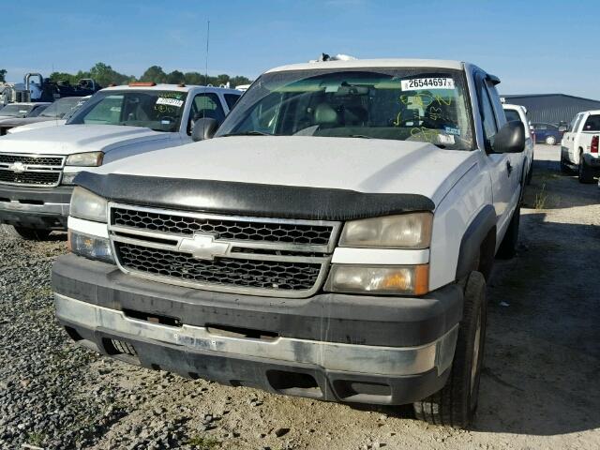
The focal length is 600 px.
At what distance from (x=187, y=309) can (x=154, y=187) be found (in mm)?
562

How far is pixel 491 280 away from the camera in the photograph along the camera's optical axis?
19.2 feet

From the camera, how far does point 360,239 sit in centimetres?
236

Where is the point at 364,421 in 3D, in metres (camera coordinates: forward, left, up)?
(3.09, -0.33, -1.01)

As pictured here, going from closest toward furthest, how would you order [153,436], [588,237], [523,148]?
[153,436] → [523,148] → [588,237]

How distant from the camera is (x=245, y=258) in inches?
96.0

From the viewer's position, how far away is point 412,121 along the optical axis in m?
3.70

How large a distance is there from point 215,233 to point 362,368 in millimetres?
802

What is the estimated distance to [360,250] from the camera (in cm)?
236

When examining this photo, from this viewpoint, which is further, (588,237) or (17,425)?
(588,237)

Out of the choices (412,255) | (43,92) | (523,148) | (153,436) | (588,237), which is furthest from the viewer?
(43,92)

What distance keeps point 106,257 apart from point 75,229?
0.82 feet

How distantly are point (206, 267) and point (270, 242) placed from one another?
32 centimetres

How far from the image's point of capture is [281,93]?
168 inches

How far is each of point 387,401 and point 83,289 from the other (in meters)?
1.43

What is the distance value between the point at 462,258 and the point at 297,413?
4.07 feet

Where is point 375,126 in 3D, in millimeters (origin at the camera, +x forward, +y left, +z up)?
(3773, -472, 618)

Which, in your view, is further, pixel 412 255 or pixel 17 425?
pixel 17 425

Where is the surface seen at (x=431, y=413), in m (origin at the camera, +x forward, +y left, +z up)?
(2.82, -0.62, -0.88)

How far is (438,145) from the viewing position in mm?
3459

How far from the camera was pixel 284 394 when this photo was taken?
8.27ft

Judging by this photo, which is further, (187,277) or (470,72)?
(470,72)

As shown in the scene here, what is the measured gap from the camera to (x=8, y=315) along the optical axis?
448 centimetres
